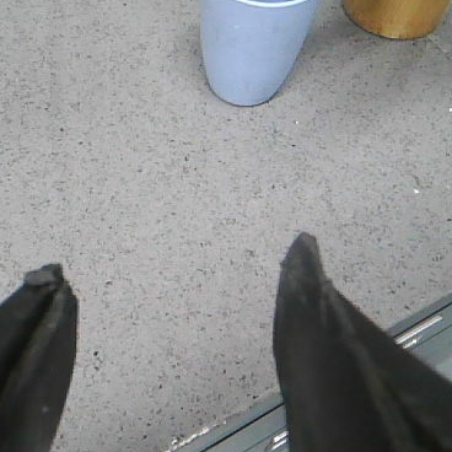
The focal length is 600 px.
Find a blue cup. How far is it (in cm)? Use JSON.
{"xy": [253, 35], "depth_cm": 36.8}
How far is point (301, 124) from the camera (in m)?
0.435
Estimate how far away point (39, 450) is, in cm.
9.9
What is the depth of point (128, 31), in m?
0.483
